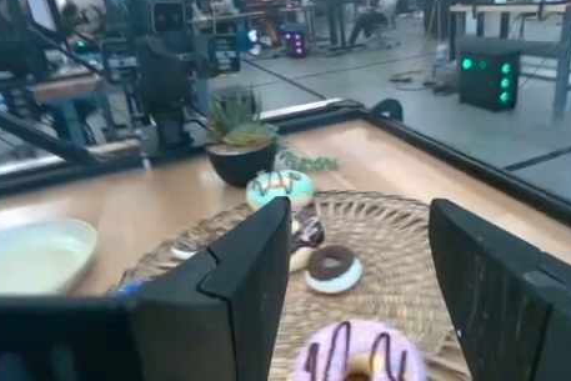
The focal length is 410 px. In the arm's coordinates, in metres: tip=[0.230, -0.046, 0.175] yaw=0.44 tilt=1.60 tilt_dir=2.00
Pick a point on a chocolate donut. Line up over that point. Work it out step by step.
Chocolate donut: at (332, 266)
Going straight down, the gripper lands: below the image
Error right in the image ≈ -0.019 m
Error up in the image ≈ 0.217 m
Image right, in the arm's axes = (cos(yaw), sin(yaw)) = (cos(0.44), sin(0.44)) = (0.905, 0.426)
Image up, in the arm's axes = (-sin(yaw), cos(yaw)) = (-0.426, 0.905)
Move = error right * image right + error up * image up = -0.019 * (0.905, 0.426) + 0.217 * (-0.426, 0.905) = (-0.110, 0.188) m
New position = tip + move = (0.230, -0.046) + (-0.110, 0.188) = (0.120, 0.142) m
Length of the move = sqrt((-0.110)^2 + 0.188^2) = 0.218 m
Lined up before the move (within 0.02 m)? 0.218 >= 0.02, so no
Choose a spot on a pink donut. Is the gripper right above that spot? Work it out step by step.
Pink donut: at (352, 342)
Going straight down, the gripper lands: below the image
Error right in the image ≈ -0.008 m
Error up in the image ≈ 0.119 m
Image right, in the arm's axes = (cos(yaw), sin(yaw)) = (cos(0.44), sin(0.44)) = (0.905, 0.426)
Image up, in the arm's axes = (-sin(yaw), cos(yaw)) = (-0.426, 0.905)
Move = error right * image right + error up * image up = -0.008 * (0.905, 0.426) + 0.119 * (-0.426, 0.905) = (-0.058, 0.104) m
New position = tip + move = (0.230, -0.046) + (-0.058, 0.104) = (0.172, 0.058) m
Length of the move = sqrt((-0.058)^2 + 0.104^2) = 0.119 m
Lined up (within 0.02 m)? 0.119 >= 0.02, so no
